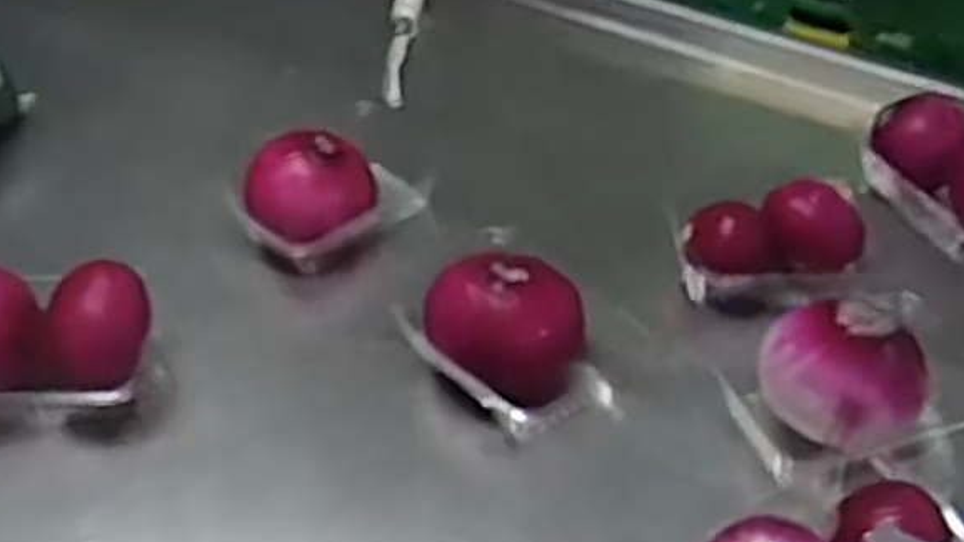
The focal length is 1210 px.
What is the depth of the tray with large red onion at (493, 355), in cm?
85.7
